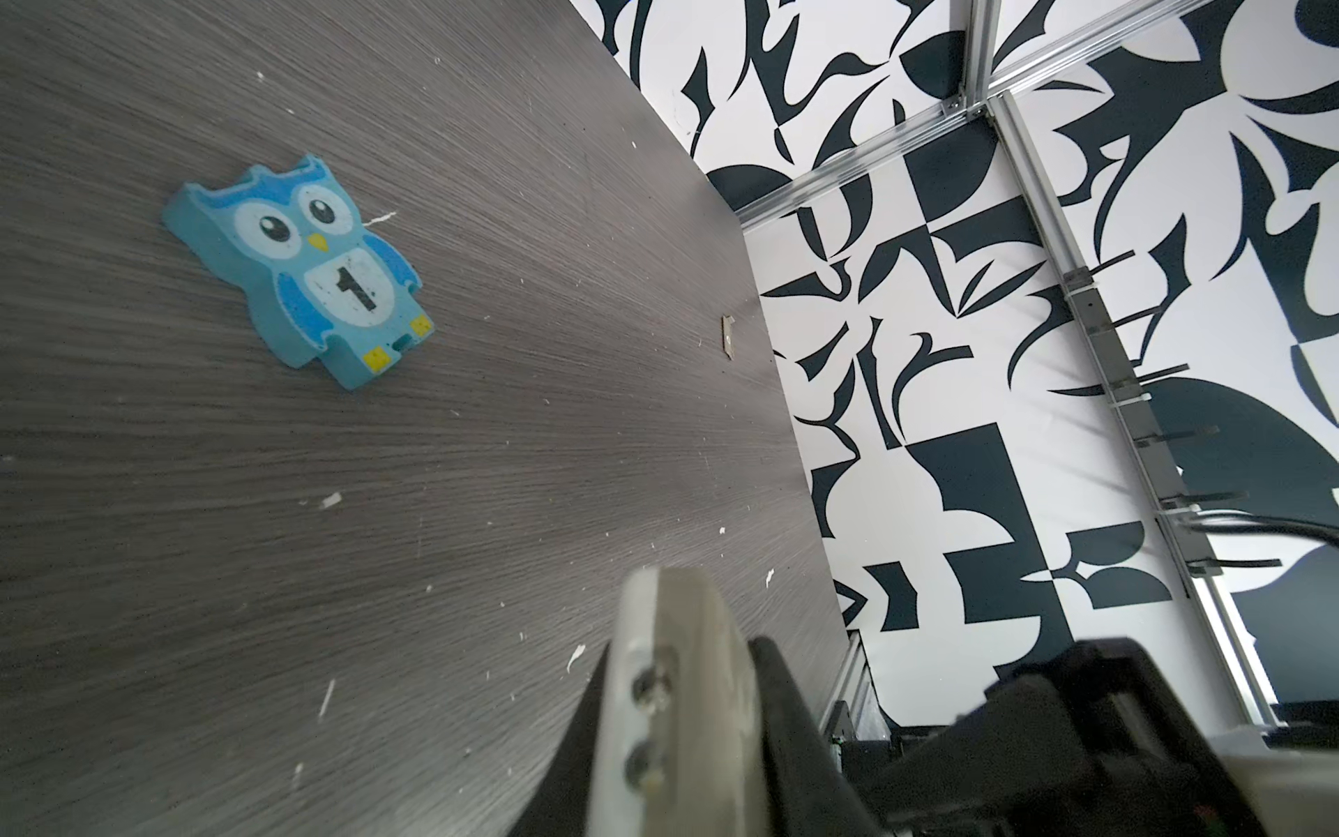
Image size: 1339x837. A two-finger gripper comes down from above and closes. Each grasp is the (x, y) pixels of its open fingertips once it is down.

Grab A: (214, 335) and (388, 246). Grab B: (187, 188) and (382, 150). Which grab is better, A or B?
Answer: A

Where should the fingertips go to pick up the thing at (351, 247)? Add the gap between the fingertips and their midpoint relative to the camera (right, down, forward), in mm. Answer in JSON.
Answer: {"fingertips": [[251, 148], [425, 364]], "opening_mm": 88, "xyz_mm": [-134, -48, 184]}

